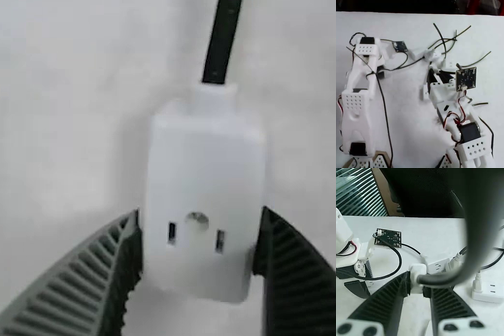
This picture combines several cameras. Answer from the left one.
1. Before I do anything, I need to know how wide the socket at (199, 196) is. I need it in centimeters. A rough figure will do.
about 3 centimeters
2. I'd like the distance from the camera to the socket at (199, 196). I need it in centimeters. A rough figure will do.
about 11 centimeters
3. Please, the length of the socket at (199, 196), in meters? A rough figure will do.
about 0.06 meters
